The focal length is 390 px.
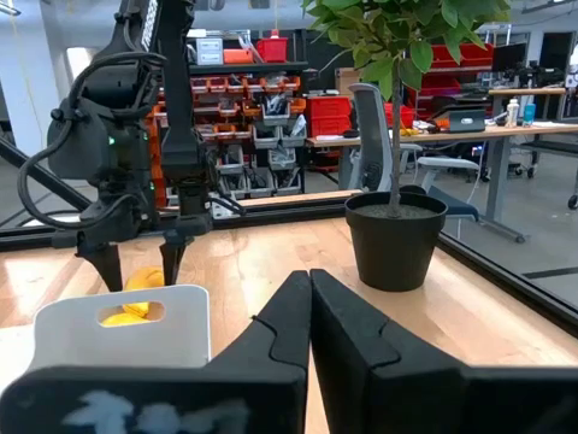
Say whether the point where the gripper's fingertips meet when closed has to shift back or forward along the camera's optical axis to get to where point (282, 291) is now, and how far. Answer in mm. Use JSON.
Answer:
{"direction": "back", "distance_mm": 21}

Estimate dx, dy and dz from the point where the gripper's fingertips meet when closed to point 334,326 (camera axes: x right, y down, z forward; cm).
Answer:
(0.4, 0.3, -3.3)

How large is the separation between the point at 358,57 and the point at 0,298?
1.775ft

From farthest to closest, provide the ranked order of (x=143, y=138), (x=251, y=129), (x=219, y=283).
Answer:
(x=251, y=129) → (x=219, y=283) → (x=143, y=138)

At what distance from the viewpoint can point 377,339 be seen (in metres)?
0.07

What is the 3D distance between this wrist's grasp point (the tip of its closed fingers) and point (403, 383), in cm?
6.2

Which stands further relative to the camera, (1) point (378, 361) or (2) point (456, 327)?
(2) point (456, 327)

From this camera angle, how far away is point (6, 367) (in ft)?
1.12

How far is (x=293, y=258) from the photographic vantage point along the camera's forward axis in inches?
23.33

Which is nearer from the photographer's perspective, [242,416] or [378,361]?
[242,416]

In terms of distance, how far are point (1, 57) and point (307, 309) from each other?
5.77 m

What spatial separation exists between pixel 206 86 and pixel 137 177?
6.193 feet

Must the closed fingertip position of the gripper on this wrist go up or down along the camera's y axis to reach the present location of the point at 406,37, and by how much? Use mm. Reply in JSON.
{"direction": "up", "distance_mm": 185}

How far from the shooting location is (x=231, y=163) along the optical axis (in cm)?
233.4

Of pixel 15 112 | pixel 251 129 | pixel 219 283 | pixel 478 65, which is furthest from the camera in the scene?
pixel 15 112

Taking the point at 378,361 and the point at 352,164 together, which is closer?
the point at 378,361

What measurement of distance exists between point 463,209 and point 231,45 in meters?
1.68

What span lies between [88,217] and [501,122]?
290.7 centimetres

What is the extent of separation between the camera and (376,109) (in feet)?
6.08

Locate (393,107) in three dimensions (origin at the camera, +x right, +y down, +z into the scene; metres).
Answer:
(0.118, -0.124, 0.447)

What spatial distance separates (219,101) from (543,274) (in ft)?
6.75

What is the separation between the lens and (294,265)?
0.57 metres

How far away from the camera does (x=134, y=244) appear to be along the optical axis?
0.66 meters

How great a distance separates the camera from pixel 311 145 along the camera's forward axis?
221.7cm

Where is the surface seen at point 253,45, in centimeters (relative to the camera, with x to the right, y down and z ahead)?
(-21.6, -103.3, 232.2)

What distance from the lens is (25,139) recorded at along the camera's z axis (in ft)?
15.06

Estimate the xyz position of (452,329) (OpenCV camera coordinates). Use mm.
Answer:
(172, 119, 418)
